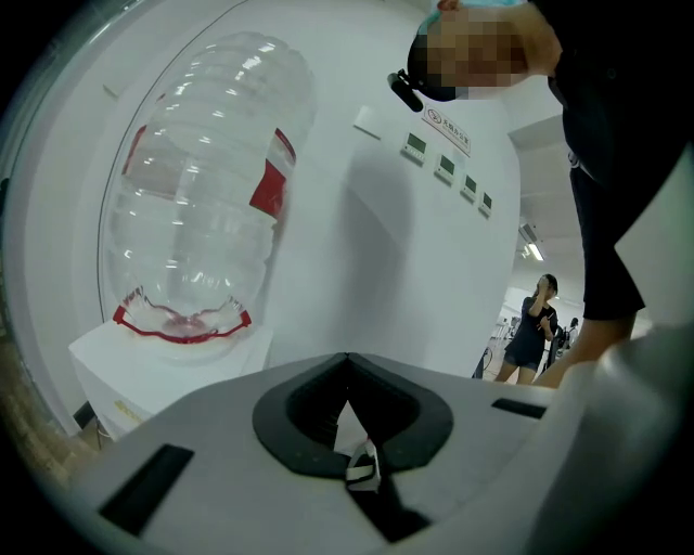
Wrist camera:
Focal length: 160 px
Distance of the spot at (x=220, y=294) from the lens in mm? No need to be exact. Digits only.
=> 264
From this vantage point, how far off is the spot at (x=204, y=208) in mm? No need to be exact. Digits only.
=> 118
Can you tell how far the spot at (x=346, y=272) is from the camera in mm? No need to be exact. Digits only.
=> 396
Do you think the spot at (x=247, y=215) or the spot at (x=419, y=315) is closer to the camera?
=> spot at (x=247, y=215)
Give me the range from the camera to the spot at (x=330, y=283). Measure in mm. No need to be exact. Digits only.
=> 389
What is the distance between the camera and the spot at (x=228, y=175) in mm? No need to be exact. Digits only.
=> 119
How distant is the spot at (x=419, y=315) from the spot at (x=330, y=283) in mm? No need to be exact. Digits only.
=> 297
Taking depth into account, what's the distance between the spot at (x=247, y=215) and the spot at (x=228, y=175) in mm? No need to be exact. Digits only.
=> 45
